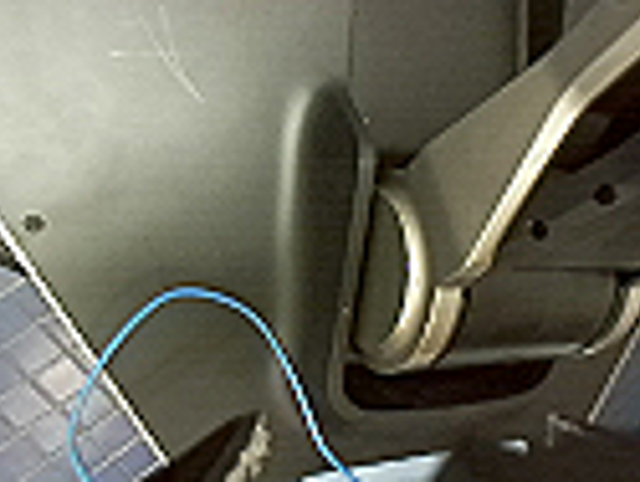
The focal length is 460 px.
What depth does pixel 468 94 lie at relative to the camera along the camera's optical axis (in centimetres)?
38.3

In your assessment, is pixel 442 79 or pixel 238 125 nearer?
pixel 238 125

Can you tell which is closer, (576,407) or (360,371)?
(360,371)

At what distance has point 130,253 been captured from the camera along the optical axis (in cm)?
26.0

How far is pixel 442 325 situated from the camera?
240 mm

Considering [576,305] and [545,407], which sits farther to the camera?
[545,407]

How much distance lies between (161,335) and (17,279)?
0.357 m

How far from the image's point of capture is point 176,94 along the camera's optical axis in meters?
0.264

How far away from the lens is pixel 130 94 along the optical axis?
10.03 inches

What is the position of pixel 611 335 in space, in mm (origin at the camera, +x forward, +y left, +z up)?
(297, -190, -62)

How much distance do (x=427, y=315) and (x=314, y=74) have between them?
0.166m

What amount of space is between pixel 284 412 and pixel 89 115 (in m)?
0.217

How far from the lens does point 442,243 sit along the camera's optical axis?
0.759ft

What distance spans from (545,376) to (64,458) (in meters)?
0.573

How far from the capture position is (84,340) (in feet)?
0.826

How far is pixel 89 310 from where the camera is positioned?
0.253 metres

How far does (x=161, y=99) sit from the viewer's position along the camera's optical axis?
26.1 centimetres

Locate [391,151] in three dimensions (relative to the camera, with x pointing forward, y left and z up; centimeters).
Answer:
(36.0, -5.6, 7.0)

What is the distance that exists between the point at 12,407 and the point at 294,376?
0.441 meters

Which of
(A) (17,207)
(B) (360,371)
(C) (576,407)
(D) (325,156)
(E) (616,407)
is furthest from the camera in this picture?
(E) (616,407)

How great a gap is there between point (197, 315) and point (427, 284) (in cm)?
13.6

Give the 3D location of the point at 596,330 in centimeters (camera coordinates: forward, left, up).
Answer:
(29.1, -17.6, -5.7)

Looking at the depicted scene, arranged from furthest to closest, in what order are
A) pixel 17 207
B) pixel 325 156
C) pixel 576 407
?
pixel 576 407, pixel 325 156, pixel 17 207
